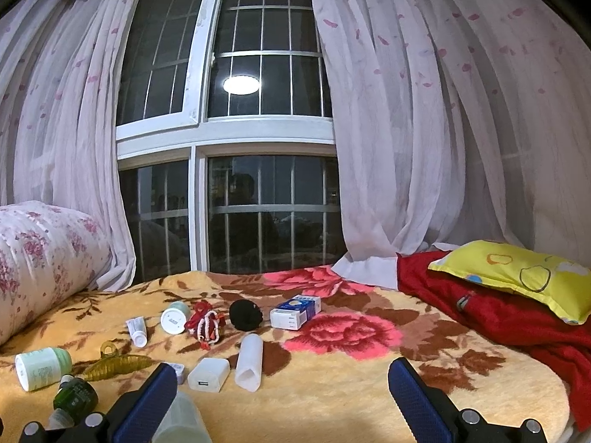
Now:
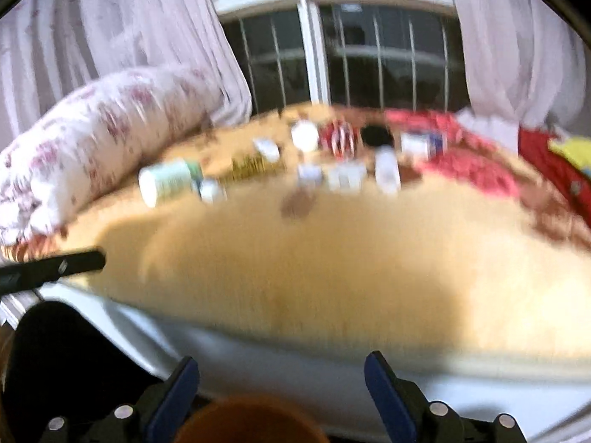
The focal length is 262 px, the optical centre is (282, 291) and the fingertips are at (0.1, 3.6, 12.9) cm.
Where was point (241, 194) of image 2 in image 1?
[102, 397]
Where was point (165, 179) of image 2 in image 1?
[35, 368]
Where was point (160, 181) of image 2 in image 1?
[30, 370]
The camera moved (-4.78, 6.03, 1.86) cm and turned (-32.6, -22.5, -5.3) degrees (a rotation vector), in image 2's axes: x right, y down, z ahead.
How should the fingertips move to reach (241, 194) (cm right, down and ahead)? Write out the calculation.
Same point in image 1: (102, 397)
Lens distortion: too large to triangulate
Depth ≈ 26.2 cm
Right of the camera ≈ -4.4 cm
Down from the camera ≈ -10.3 cm
Offset = (right, down, depth) - fingertips = (-4.4, -10.3, 26.2) - (0.1, 3.6, 12.9) = (-4.5, -13.9, 13.3) cm
Between the fingers? no
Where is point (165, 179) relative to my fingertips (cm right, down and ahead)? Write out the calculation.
Same point in image 1: (35, 368)
Lens distortion: too large to triangulate
Depth ≈ 27.1 cm
Right of the camera ≈ -14.0 cm
Down from the camera ≈ -13.5 cm
Offset = (right, down, depth) - fingertips = (-14.0, -13.5, 27.1) - (0.1, 3.6, 12.9) = (-14.1, -17.1, 14.2) cm
Between the fingers? no
